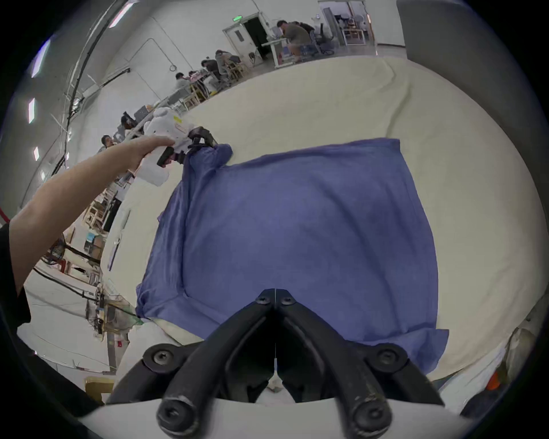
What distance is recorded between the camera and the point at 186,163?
0.383m

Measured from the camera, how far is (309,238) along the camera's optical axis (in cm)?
21.6

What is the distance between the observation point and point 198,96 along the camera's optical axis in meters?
3.557

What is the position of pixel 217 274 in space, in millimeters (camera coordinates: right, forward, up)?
(-94, 246, -90)

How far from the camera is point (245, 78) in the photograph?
343.2 centimetres

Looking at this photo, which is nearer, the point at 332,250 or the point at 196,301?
the point at 332,250

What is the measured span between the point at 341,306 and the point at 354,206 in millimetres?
133

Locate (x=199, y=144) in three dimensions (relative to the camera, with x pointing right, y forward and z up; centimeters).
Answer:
(-20.6, 38.5, 20.7)

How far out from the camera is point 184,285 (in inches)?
10.28

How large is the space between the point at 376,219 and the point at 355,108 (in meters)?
0.306

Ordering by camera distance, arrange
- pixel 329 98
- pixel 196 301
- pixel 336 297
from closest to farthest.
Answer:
1. pixel 336 297
2. pixel 196 301
3. pixel 329 98

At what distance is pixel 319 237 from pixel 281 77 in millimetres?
903

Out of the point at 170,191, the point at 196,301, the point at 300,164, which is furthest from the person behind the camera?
the point at 170,191

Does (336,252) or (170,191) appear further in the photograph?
(170,191)

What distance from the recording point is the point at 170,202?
398mm

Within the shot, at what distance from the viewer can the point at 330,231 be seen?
8.23 inches

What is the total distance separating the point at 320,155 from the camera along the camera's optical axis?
0.276 metres

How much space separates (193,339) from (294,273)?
0.214 meters

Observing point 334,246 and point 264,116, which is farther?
point 264,116

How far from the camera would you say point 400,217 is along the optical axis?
6.92 inches

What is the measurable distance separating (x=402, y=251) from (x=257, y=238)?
0.673 ft

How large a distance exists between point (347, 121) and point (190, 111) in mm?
1467

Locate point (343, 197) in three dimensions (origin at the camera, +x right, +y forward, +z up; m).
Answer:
(0.100, 0.222, 0.033)
